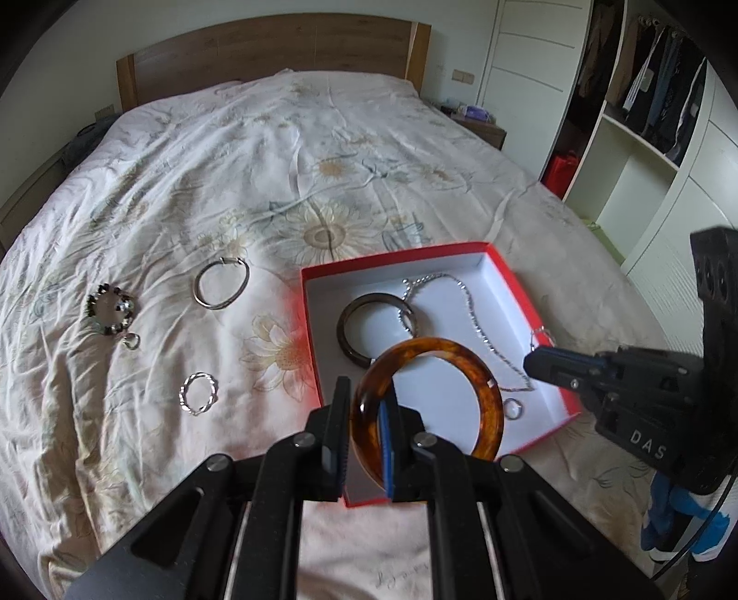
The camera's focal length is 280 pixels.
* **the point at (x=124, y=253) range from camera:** 10.5 inches
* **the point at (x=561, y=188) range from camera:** 48.4 inches
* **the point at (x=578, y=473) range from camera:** 7.1 inches
